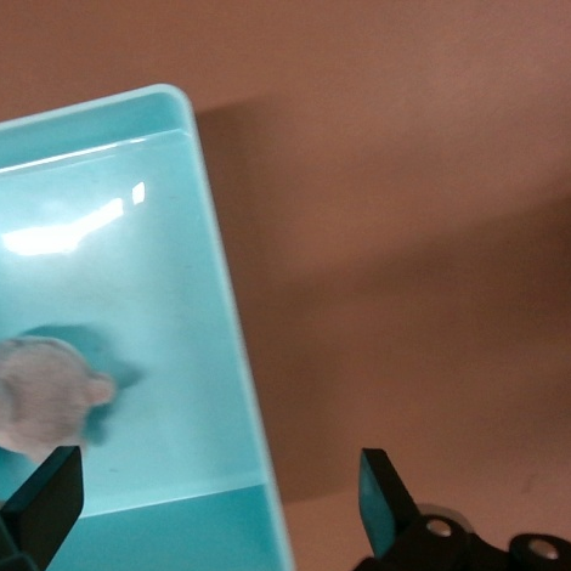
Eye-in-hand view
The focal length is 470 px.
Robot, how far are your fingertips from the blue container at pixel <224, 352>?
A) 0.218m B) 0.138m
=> A) 0.218m
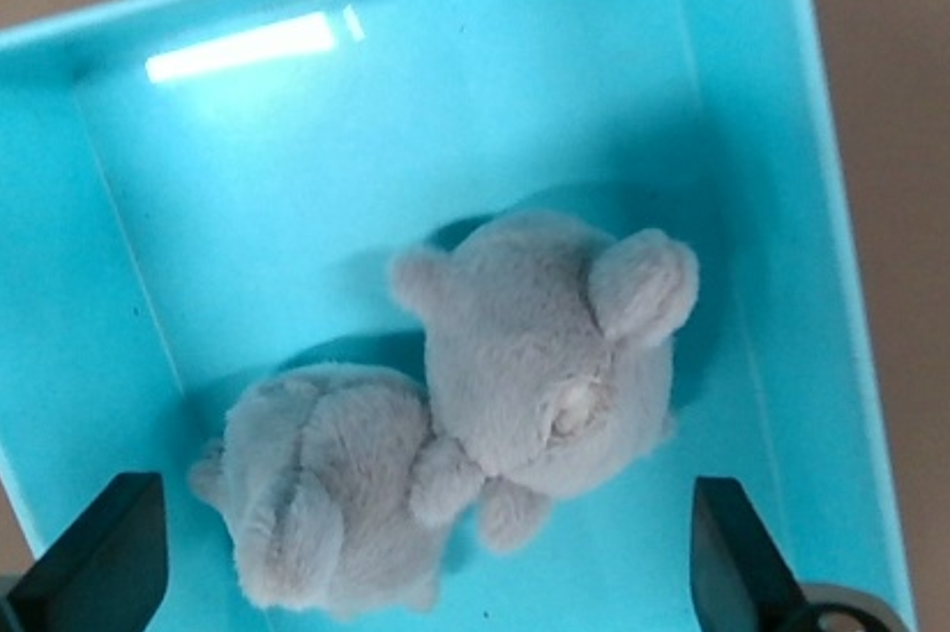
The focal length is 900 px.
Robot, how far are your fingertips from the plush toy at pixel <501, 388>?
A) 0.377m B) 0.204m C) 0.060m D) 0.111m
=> D) 0.111m
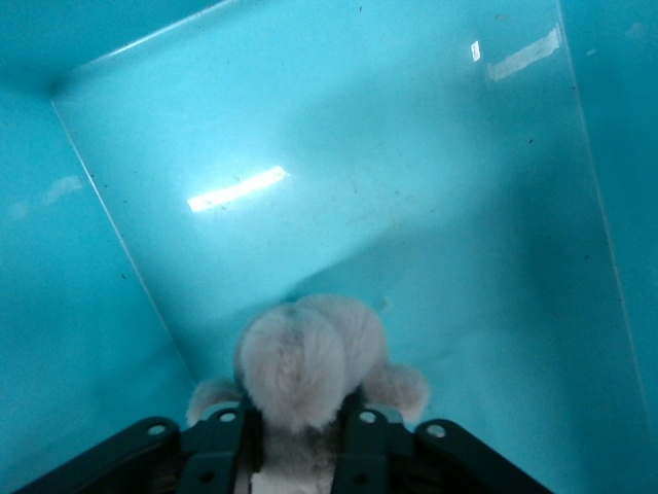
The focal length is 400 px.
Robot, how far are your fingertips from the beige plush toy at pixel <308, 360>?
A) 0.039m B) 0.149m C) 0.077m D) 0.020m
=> A) 0.039m
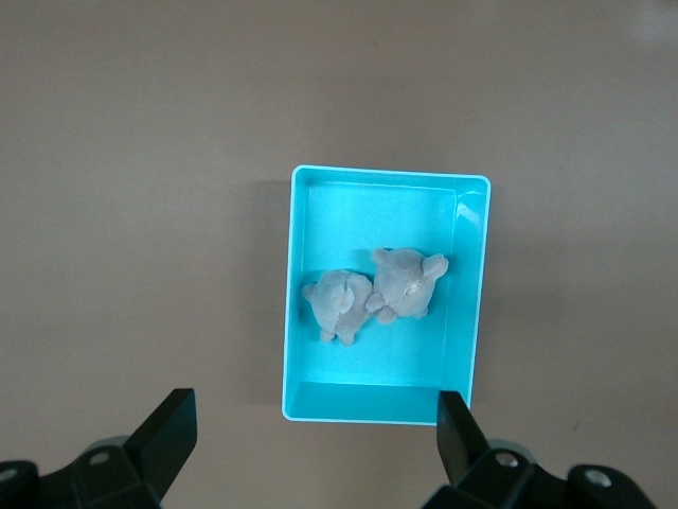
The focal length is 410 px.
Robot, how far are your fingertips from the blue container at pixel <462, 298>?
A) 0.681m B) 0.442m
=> B) 0.442m
